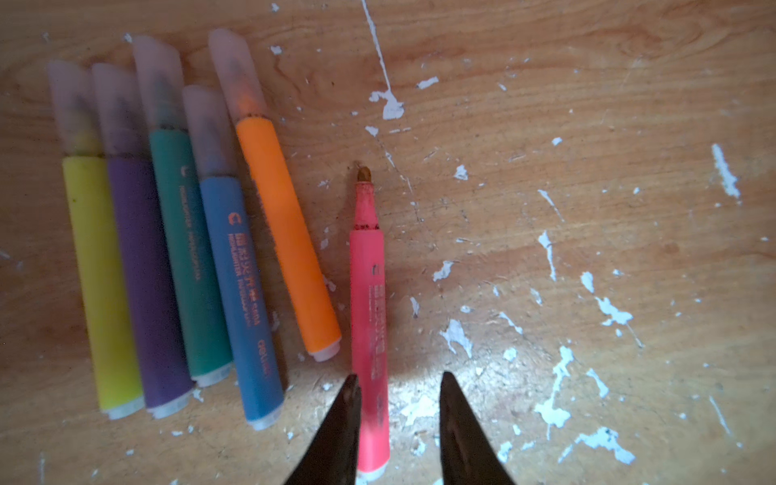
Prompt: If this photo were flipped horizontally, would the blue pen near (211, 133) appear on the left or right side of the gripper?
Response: right

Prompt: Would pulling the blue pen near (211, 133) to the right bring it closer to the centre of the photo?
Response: yes

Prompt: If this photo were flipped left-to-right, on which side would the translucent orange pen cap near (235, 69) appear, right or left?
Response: right

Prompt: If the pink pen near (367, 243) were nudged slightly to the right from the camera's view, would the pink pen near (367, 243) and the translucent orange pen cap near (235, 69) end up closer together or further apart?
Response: further apart

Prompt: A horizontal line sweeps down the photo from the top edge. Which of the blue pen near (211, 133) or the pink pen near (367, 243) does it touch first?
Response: the blue pen

